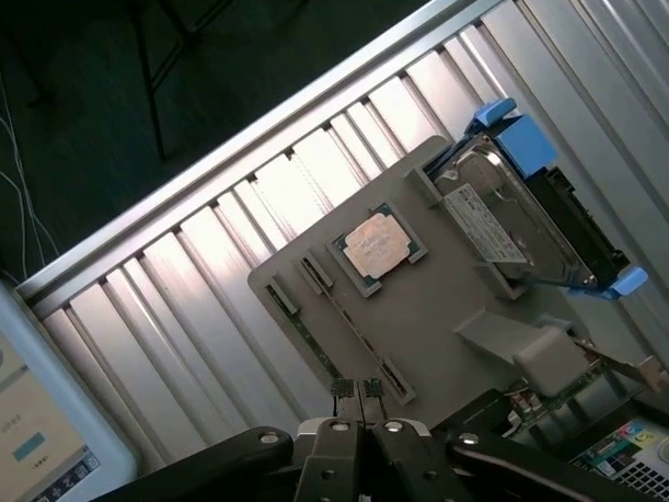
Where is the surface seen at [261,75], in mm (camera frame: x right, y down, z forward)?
(-207, -496, 1215)

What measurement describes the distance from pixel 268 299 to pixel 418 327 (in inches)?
5.03

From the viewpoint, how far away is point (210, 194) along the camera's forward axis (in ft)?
1.235

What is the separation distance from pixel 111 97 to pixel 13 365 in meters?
1.109

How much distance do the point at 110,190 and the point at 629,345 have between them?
4.150 feet

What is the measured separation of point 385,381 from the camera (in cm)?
34.5

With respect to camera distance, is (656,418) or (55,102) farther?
(55,102)

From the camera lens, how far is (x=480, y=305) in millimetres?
362

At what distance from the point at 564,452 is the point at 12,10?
1704mm

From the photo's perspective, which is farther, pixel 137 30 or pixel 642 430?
pixel 137 30

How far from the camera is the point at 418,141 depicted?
1.225 feet

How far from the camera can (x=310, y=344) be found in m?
0.348

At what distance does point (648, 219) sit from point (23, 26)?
161.4 centimetres

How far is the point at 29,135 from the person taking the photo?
4.086 feet

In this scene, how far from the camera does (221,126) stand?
1.211 metres

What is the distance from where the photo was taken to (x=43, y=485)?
1.106 feet

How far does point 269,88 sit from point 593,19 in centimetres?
96.5

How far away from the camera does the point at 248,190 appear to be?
376 millimetres

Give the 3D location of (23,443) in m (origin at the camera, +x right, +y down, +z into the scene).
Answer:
(-0.251, 0.155, 0.340)

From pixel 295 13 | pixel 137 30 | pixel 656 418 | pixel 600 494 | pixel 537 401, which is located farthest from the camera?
pixel 295 13

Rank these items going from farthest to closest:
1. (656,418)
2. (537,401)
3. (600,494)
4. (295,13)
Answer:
(295,13) → (656,418) → (537,401) → (600,494)

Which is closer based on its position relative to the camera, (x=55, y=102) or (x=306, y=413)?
(x=306, y=413)

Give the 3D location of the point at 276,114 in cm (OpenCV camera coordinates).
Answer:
(-5.1, -11.9, 37.7)
